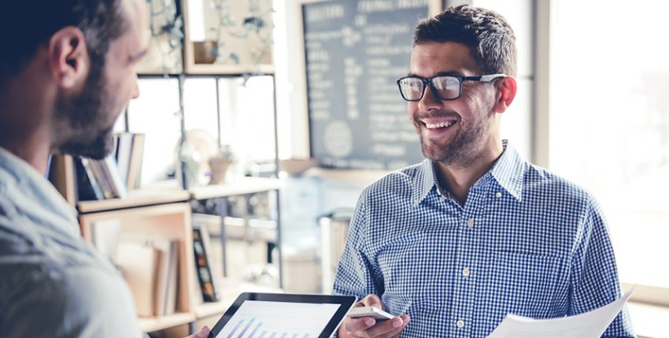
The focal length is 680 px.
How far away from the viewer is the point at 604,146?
255 centimetres

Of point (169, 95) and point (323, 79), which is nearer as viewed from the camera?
point (323, 79)

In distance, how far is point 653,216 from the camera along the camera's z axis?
94.3 inches

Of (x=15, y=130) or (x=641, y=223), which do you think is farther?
(x=641, y=223)

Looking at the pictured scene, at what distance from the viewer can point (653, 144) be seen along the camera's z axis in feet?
7.91

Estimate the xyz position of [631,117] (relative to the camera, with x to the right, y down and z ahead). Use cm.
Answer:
(108, -19, 247)

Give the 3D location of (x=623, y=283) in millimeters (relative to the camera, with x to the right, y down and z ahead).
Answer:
(1001, 396, 2359)

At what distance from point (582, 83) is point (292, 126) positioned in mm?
1541

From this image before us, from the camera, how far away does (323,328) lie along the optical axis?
1.12 metres

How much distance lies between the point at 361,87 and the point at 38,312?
107 inches

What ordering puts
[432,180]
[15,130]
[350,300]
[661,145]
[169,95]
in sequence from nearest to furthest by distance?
[15,130] < [350,300] < [432,180] < [661,145] < [169,95]

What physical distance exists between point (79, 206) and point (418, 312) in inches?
47.8

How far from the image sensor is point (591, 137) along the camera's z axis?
101 inches

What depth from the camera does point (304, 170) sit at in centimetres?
349

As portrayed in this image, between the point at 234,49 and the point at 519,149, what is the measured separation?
1.15 m

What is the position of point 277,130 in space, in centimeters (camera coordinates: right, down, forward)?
(-23, -15, 275)

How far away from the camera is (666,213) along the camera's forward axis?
2.36m

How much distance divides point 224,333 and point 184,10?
151 cm

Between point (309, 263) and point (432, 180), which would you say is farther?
point (309, 263)

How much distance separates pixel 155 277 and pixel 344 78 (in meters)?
1.37

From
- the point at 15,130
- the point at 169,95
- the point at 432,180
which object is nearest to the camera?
the point at 15,130

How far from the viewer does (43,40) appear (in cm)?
66

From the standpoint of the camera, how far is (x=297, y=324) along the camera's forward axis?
1.16m
